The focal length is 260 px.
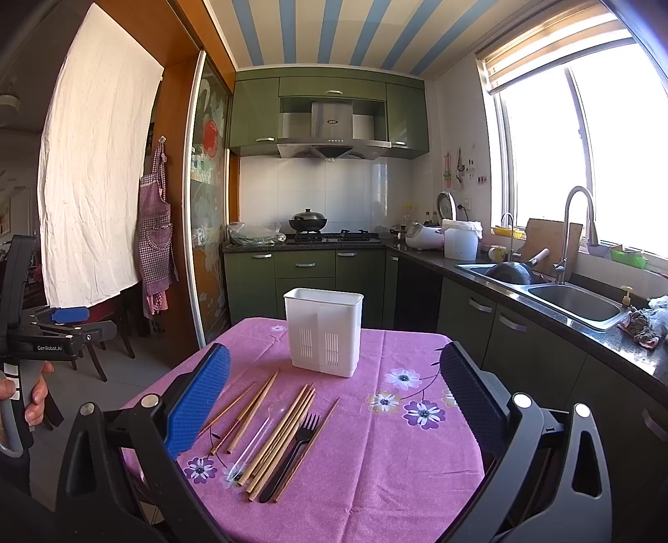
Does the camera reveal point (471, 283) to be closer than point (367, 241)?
Yes

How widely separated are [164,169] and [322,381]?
58.71 inches

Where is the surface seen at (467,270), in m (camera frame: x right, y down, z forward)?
(0.608, -0.023, 1.040)

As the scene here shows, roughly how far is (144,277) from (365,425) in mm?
1410

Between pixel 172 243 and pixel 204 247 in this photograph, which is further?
pixel 204 247

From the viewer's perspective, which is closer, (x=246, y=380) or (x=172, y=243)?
(x=246, y=380)

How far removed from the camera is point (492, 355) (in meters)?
0.75

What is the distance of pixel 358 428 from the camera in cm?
34.5

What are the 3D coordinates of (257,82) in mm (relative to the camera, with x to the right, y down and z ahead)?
(-643, -1684, 1712)

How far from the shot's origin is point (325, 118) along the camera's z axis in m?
1.95

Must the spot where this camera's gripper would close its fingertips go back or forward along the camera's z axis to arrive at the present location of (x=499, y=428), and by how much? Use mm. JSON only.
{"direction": "back", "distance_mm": 71}

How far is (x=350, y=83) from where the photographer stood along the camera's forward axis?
1804 mm

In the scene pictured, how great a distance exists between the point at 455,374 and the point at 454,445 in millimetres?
313

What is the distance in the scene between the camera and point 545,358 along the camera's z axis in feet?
1.64

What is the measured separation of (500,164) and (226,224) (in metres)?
2.17

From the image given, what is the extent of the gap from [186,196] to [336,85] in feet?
5.22

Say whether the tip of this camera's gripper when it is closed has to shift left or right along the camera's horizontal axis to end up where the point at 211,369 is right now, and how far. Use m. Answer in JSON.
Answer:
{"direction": "left", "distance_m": 0.052}

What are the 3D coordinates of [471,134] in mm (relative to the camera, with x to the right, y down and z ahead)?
(1036, -1045, 1496)

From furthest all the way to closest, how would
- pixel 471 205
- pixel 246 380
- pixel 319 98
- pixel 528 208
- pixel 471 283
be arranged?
1. pixel 319 98
2. pixel 471 205
3. pixel 528 208
4. pixel 471 283
5. pixel 246 380

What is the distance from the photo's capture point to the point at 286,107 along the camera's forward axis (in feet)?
6.55

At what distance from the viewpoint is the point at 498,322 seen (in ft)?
2.41

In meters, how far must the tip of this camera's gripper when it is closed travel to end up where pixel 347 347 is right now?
0.35

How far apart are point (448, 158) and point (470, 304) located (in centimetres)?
149.9

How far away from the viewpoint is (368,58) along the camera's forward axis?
1598 millimetres

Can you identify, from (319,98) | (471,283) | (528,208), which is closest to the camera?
(471,283)

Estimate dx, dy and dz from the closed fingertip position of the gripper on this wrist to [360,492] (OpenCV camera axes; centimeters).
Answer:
(3.5, 22.7, 9.9)

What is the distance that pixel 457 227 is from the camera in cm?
127.9
